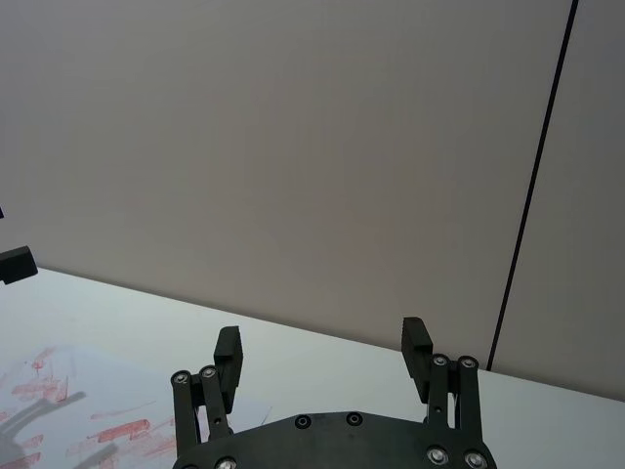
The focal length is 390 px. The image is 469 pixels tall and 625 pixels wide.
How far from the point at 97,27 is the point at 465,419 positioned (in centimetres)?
57.2

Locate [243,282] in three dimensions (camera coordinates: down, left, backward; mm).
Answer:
(65, 95, -516)

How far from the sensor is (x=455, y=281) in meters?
0.444

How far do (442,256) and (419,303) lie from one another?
0.065 metres

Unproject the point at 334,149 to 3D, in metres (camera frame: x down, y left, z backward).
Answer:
(-0.097, -0.023, -0.439)

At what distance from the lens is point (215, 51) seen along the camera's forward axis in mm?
446

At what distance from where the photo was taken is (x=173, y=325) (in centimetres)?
48.4

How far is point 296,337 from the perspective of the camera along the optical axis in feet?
1.538

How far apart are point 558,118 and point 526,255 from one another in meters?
0.144

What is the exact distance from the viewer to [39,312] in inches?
19.71

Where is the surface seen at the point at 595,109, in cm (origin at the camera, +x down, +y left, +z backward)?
(-12.0, -27.0, -36.5)

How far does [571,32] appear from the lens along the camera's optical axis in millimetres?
348

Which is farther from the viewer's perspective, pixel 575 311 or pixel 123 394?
pixel 575 311

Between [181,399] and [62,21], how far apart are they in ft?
1.823

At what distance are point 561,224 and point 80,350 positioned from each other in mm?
547

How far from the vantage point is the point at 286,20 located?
416 millimetres

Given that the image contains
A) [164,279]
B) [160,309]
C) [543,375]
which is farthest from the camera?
[164,279]

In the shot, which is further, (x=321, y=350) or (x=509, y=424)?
(x=321, y=350)

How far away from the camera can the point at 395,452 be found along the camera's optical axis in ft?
0.300

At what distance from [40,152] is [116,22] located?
22.7 centimetres

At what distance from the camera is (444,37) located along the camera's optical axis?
0.378 metres

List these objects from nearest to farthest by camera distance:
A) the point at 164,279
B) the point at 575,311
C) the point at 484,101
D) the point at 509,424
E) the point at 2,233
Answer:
the point at 509,424
the point at 484,101
the point at 575,311
the point at 164,279
the point at 2,233
